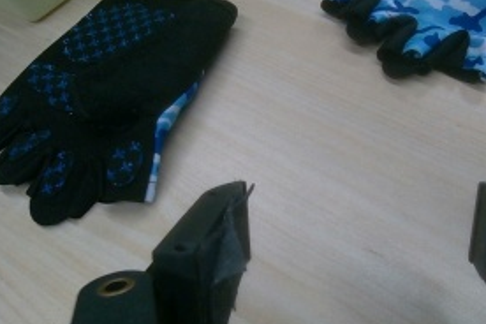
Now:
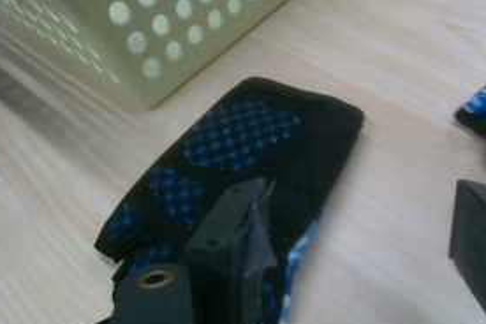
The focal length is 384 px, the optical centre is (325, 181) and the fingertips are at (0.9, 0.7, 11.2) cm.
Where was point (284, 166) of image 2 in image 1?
[155, 49]
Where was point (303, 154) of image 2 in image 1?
[174, 37]
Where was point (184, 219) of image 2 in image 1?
[64, 107]
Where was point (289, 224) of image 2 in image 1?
[157, 93]
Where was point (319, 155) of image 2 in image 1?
[190, 40]
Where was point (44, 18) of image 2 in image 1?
out of view
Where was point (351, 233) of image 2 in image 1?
[224, 109]
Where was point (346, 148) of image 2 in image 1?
[218, 35]
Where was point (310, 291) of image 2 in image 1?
[183, 155]
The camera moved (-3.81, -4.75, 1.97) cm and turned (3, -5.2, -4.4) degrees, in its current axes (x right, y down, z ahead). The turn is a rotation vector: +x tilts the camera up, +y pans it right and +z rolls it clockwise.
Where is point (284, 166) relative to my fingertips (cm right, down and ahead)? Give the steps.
In image 1: (155, 49)
Lens distortion: small
With the camera's turn undone = (155, 49) rotated by (-3, 5.2, 4.4) degrees = (207, 64)
Parallax in y = 64 - 166 = -102 px
Pixels from centre = 64 - 181 = -117 px
Depth = (focal length · move down - pixels from centre · move ahead) / parallax = (384 · (-4.75) - (-117) · 1.97) / (-102) = (-1824 - (-230.49)) / (-102) = -1593.51 / (-102) = 15.6 cm
Right of the camera = (x - centre x) · depth / focal length = (284 - 325) · 15.6 / 384 = -1.7 cm
Down from the camera = (y - centre y) · depth / focal length = (166 - 181) · 15.6 / 384 = -0.6 cm
Offset = (right, down, depth) - fingertips = (-1.7, -0.6, 15.6) - (0.9, 0.7, 11.2) = (-2.6, -1.3, 4.4) cm
Between the fingers? no
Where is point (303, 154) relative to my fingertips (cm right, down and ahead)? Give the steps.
In image 1: (174, 37)
Lens distortion: small
With the camera's turn undone = (174, 37) rotated by (-3, 5.2, 4.4) degrees = (225, 54)
Parallax in y = 54 - 154 = -100 px
Pixels from centre = 54 - 181 = -127 px
Depth = (focal length · move down - pixels from centre · move ahead) / parallax = (384 · (-4.75) - (-127) · 1.97) / (-100) = (-1824 - (-250.19)) / (-100) = -1573.81 / (-100) = 15.7 cm
Right of the camera = (x - centre x) · depth / focal length = (303 - 325) · 15.7 / 384 = -0.9 cm
Down from the camera = (y - centre y) · depth / focal length = (154 - 181) · 15.7 / 384 = -1.1 cm
Offset = (right, down, depth) - fingertips = (-0.9, -1.1, 15.7) - (0.9, 0.7, 11.2) = (-1.8, -1.8, 4.5) cm
Between the fingers? no
